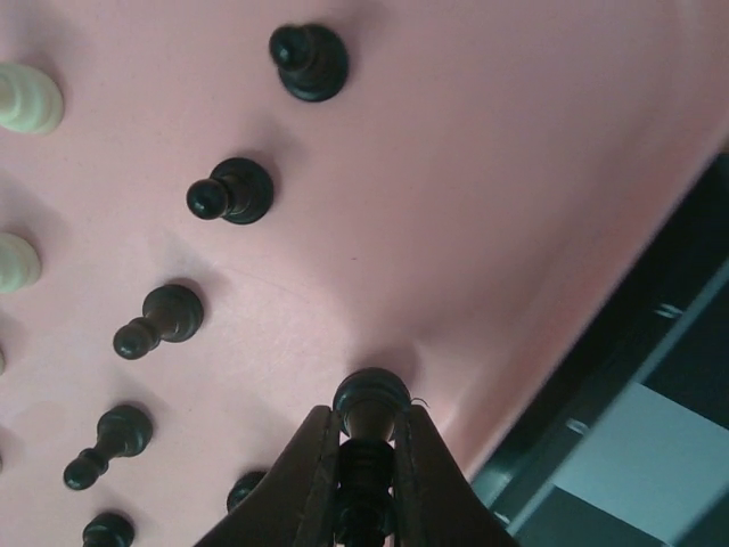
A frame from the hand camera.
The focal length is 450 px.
| point (x=672, y=162) z distance from camera | 8.8 centimeters. |
| additional distance point (x=133, y=445) beyond point (x=234, y=193) | 3.3 centimeters. |
| lens-to-point (x=399, y=140) distance | 10.1 centimeters. |
| closer one (point (x=400, y=25), point (x=51, y=235)) | Point (x=400, y=25). |
| depth at point (x=75, y=91) | 10.7 centimeters. |
